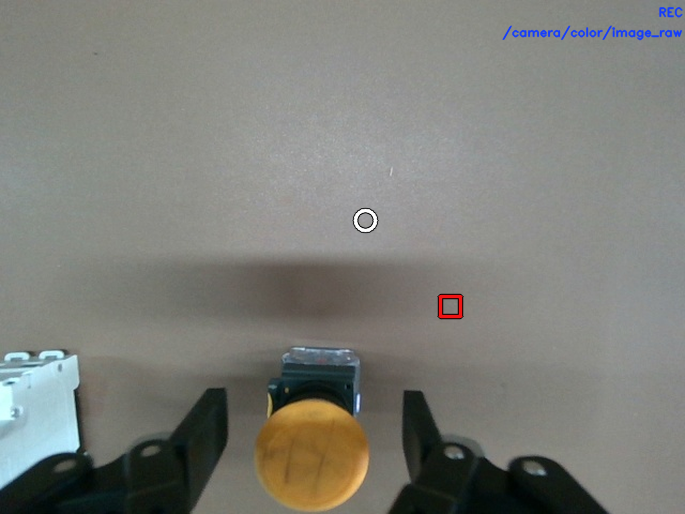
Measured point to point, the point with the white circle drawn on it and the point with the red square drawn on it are 6.2 centimetres apart.
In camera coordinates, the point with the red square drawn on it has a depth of 21.2 centimetres.
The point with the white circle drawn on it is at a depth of 20.7 centimetres.
